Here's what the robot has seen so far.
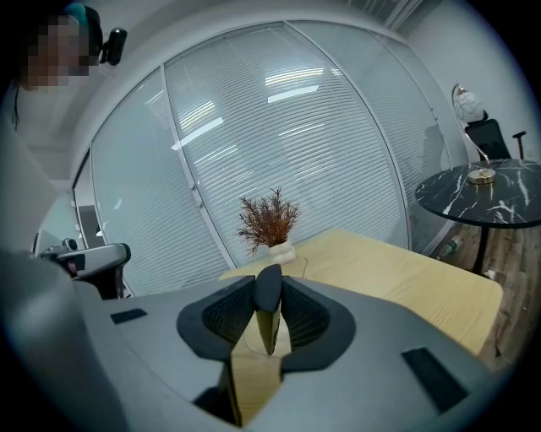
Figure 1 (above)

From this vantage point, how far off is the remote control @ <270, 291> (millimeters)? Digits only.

96

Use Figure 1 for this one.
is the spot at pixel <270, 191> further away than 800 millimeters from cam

no

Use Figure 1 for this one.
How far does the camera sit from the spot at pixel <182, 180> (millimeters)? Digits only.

576

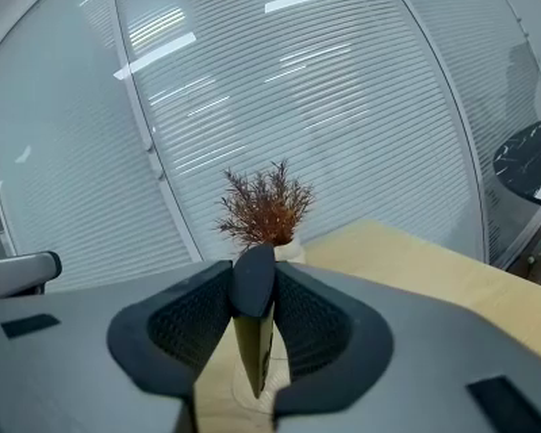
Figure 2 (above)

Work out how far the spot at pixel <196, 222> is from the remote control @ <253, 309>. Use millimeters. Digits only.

585

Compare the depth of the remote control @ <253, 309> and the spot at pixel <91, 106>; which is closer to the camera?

remote control @ <253, 309>

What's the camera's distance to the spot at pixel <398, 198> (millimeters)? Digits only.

639

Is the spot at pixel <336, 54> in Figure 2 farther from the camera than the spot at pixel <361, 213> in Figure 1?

no

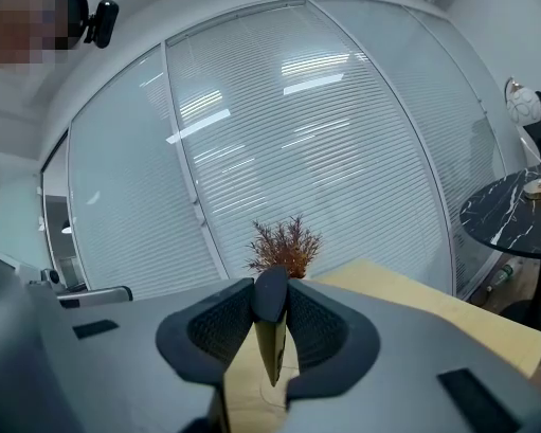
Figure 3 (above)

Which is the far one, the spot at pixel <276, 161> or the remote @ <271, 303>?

spot at pixel <276, 161>

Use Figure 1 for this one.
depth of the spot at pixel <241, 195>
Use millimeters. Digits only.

592

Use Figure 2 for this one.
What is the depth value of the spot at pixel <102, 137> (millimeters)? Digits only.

550

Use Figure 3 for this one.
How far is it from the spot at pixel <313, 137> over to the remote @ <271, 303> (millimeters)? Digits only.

655

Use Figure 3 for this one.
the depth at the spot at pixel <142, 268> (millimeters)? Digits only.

677

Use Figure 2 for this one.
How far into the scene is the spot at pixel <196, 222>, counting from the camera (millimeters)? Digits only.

639

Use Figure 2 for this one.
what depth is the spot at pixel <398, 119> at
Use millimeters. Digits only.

567

